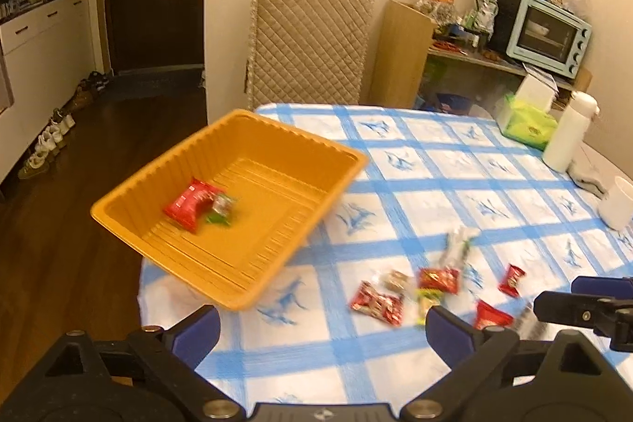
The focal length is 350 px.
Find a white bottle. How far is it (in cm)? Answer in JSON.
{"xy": [581, 109], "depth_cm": 54.0}
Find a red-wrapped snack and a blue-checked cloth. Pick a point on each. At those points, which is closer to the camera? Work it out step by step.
Red-wrapped snack: at (387, 307), depth ≈ 34.4 cm
Blue-checked cloth: at (439, 173), depth ≈ 55.5 cm
Compare the depths: 34.4 < 55.5
Answer: red-wrapped snack
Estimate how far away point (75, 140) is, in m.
1.791
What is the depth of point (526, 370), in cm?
7.9
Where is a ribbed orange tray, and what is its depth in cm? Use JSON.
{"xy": [284, 174], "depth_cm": 49.3}
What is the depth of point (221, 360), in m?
0.293
